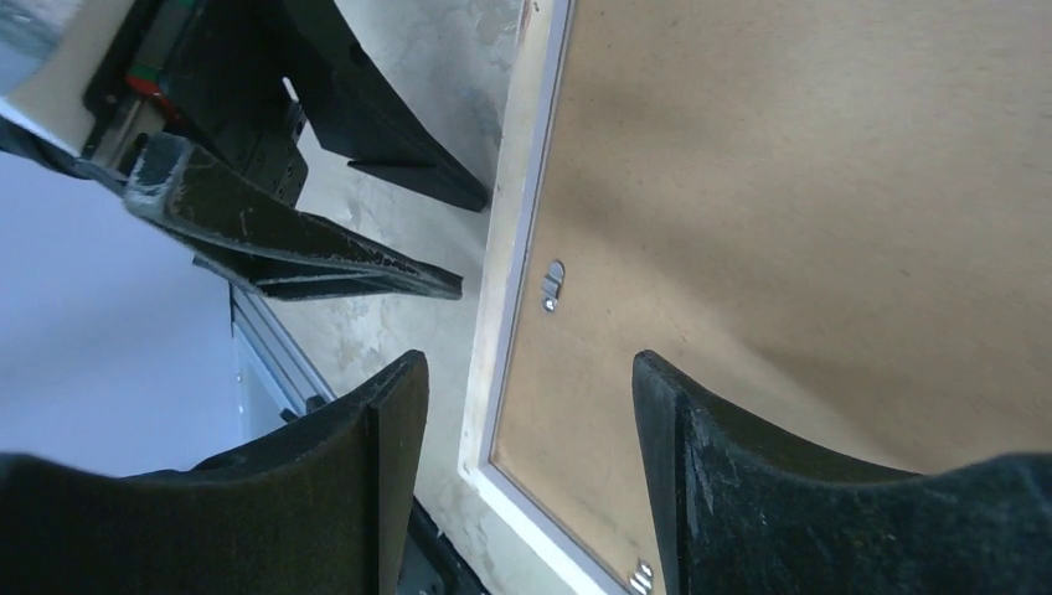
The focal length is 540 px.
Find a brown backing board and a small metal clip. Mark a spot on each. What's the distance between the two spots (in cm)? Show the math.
Brown backing board: at (794, 207), depth ≈ 14.4 cm
Small metal clip: at (557, 272), depth ≈ 21.0 cm
Difference across the image ≈ 6.3 cm
Depth difference = 21.0 - 14.4 = 6.6 cm
Total distance = sqrt(difference across the image^2 + depth difference^2) = sqrt(6.3^2 + 6.6^2) = 9.1 cm
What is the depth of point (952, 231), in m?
0.123
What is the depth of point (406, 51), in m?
0.263
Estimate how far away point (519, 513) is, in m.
0.251
